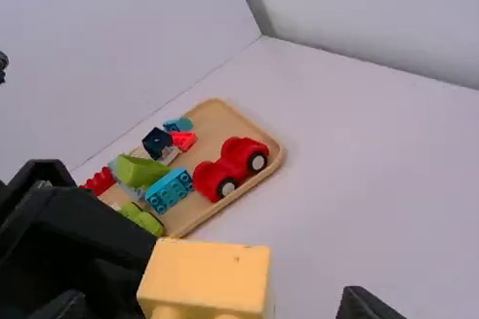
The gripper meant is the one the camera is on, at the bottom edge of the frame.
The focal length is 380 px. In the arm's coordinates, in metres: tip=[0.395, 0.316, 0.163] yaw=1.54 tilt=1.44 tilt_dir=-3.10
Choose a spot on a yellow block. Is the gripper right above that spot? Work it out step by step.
Yellow block: at (208, 279)
Spot straight below the gripper: (214, 309)
Error right in the image ≈ 0.001 m
Error up in the image ≈ 0.005 m
Image right, in the arm's axes = (cos(yaw), sin(yaw)) = (cos(1.54), sin(1.54)) = (0.031, 1.000)
Image up, in the arm's axes = (-sin(yaw), cos(yaw)) = (-1.000, 0.031)
Move = error right · image right + error up · image up = 0.001 · (0.031, 1.000) + 0.005 · (-1.000, 0.031) = (-0.005, 0.001) m
Target = tip + move = (0.395, 0.316) + (-0.005, 0.001) = (0.390, 0.317) m
Distance to move = √((-0.005)² + 0.001²) = 0.005 m
Lined up (within 0.02 m)? 0.005 < 0.02, so yes
